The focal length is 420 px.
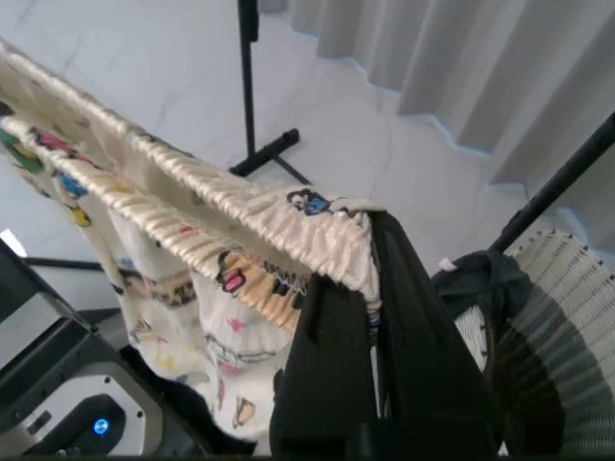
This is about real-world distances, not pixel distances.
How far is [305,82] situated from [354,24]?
278 millimetres

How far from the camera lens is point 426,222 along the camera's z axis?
1.299 m

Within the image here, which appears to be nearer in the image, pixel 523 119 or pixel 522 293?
pixel 522 293

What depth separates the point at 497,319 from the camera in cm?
66.6

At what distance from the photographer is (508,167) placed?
1331 millimetres

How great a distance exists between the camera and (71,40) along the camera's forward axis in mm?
1561

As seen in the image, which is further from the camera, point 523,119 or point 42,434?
point 523,119

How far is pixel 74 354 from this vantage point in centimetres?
53.1

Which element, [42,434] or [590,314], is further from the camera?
[590,314]

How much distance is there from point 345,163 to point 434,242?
39.6cm

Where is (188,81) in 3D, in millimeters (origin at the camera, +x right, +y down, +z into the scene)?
(-429, -542, 1514)

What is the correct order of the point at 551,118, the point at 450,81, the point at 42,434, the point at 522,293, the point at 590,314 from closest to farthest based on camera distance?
1. the point at 42,434
2. the point at 522,293
3. the point at 590,314
4. the point at 551,118
5. the point at 450,81

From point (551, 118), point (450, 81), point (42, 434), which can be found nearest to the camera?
point (42, 434)

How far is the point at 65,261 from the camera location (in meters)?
1.113

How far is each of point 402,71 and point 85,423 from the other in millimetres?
1430

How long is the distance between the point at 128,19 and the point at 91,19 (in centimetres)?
13.6

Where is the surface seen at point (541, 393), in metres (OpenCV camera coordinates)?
(0.526, 0.368, 0.900)

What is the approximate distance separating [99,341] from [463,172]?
4.072 feet

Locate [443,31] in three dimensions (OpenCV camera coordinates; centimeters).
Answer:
(42.3, -61.7, 125.6)

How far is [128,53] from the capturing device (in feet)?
5.107

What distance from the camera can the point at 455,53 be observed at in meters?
1.300

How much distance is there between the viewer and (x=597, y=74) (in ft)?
3.329

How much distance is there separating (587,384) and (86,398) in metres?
0.871
